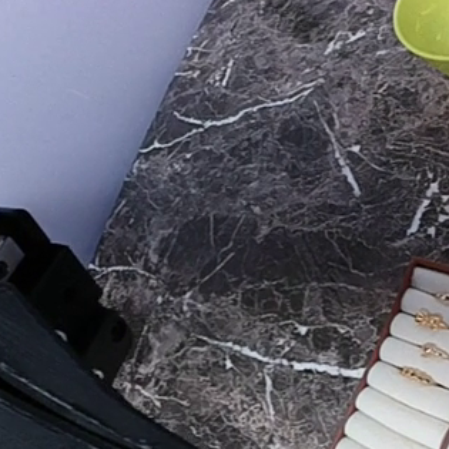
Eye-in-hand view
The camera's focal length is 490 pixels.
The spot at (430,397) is 2.2 cm above the table.
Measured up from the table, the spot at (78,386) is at 20.6 cm.
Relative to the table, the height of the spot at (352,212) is 0.0 cm.
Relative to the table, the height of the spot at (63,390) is 20.8 cm.
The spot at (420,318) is 2.6 cm above the table.
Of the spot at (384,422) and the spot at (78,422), the spot at (384,422) is lower.
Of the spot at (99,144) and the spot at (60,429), the spot at (99,144) is lower.
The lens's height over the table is 25.5 cm.
